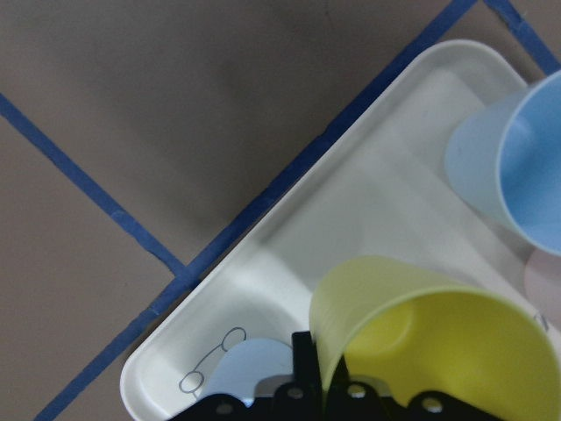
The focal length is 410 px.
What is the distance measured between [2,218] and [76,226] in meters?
0.05

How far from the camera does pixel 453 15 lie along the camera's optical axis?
0.26 meters

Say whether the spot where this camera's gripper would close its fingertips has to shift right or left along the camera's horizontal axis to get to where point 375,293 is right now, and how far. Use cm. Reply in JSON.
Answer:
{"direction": "right", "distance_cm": 2.1}

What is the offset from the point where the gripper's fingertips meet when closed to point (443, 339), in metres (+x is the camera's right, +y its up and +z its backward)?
(0.057, 0.002, -0.017)

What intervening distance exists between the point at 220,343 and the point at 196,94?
0.17 meters

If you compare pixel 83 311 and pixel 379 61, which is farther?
pixel 83 311

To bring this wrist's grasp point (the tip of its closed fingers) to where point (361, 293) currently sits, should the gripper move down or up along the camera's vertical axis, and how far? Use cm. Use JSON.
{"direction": "up", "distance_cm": 2.7}

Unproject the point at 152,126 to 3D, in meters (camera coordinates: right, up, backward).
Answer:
(-0.086, 0.054, -0.265)

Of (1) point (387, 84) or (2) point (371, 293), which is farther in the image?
(1) point (387, 84)

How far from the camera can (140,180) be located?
0.883 feet

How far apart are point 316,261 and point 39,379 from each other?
0.21 meters

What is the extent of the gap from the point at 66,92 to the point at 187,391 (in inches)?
8.56

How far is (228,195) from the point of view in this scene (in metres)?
0.27

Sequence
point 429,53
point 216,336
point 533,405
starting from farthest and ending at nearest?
point 216,336 → point 429,53 → point 533,405

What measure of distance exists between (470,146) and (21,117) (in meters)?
0.28

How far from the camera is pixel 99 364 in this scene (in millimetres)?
286

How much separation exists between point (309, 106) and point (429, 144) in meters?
0.08

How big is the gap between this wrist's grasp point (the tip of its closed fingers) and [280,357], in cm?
8.9

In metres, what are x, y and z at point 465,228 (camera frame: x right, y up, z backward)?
(0.117, -0.012, -0.262)

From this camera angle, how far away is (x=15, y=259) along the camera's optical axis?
0.28 metres

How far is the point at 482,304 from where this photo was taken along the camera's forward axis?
0.512 feet

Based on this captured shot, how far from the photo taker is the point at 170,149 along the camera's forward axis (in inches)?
10.49

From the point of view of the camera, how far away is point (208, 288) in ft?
0.90

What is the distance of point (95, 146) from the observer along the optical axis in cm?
26.6

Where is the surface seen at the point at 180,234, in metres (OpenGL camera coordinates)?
(-0.070, -0.017, -0.274)

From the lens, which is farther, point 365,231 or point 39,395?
point 39,395

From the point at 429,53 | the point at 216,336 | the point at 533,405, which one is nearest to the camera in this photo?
the point at 533,405
